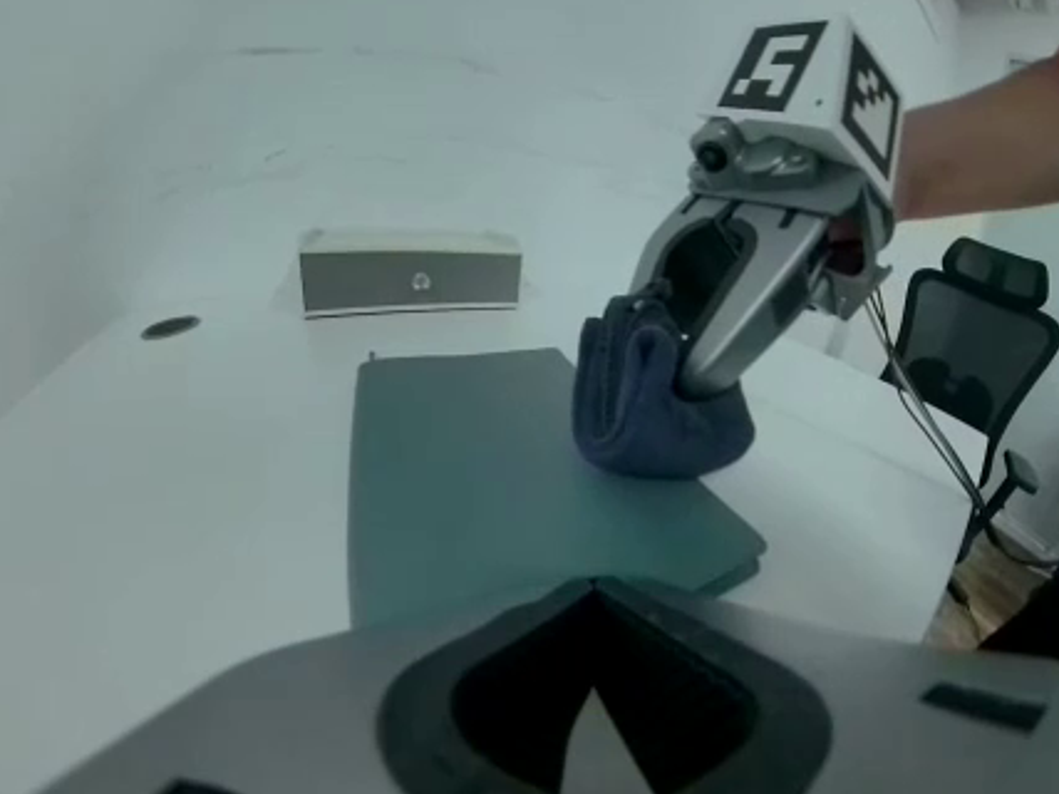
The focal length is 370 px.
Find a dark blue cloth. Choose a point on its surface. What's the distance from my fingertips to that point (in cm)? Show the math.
Where the fingertips would meet: at (611, 570), depth: about 11.0 cm
Dark blue cloth: at (638, 425), depth: about 14.7 cm
Ahead = object depth - fingertip depth = 14.7 - 11.0 = 3.7 cm
Right of the fingertips: about 1.3 cm
Down from the fingertips: about -4.3 cm
Straight-line distance = sqrt(ahead^2 + right^2 + down^2) = sqrt(3.7^2 + 1.3^2 + (-4.3)^2) = 5.8 cm
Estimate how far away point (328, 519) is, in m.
0.129
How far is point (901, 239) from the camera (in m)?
1.239
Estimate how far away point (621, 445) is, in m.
0.147
